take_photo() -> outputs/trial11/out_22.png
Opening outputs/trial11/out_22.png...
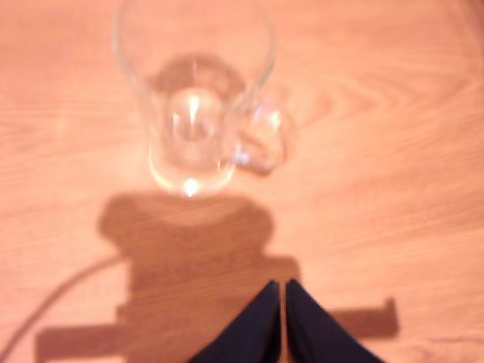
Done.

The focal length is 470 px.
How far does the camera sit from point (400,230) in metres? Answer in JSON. {"value_m": 0.288}
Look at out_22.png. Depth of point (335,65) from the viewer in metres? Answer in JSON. {"value_m": 0.329}
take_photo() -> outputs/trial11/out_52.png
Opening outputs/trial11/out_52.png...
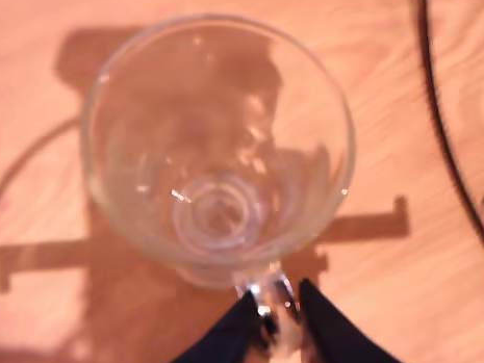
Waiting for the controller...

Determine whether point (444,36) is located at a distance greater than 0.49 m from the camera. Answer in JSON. {"value": false}
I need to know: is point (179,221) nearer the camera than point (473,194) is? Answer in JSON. {"value": true}
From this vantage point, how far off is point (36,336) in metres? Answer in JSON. {"value_m": 0.210}
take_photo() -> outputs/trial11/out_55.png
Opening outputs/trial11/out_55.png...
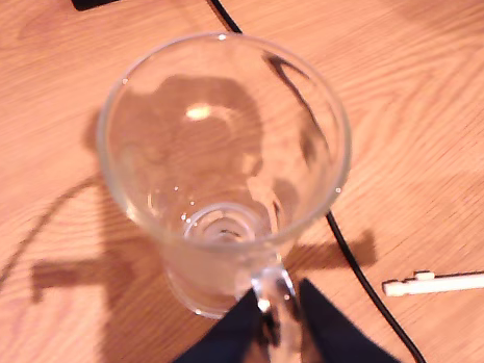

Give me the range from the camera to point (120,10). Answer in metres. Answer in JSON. {"value_m": 0.316}
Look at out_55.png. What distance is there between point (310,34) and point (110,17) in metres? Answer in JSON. {"value_m": 0.132}
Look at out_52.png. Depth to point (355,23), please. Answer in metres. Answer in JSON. {"value_m": 0.243}
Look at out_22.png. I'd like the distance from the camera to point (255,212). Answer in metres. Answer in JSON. {"value_m": 0.283}
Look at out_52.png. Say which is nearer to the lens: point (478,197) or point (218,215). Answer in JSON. {"value": "point (218,215)"}
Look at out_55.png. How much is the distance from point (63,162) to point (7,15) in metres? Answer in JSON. {"value_m": 0.105}
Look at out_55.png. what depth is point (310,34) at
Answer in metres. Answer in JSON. {"value_m": 0.322}
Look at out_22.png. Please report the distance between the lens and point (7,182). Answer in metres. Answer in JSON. {"value_m": 0.276}
